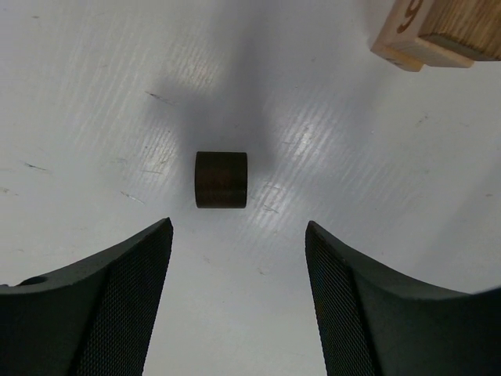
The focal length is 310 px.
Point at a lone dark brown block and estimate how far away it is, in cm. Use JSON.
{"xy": [221, 179], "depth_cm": 16.7}
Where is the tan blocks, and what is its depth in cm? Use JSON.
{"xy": [413, 37], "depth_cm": 12.2}
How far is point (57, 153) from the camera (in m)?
0.178
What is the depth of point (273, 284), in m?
0.226
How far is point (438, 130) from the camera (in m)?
0.184
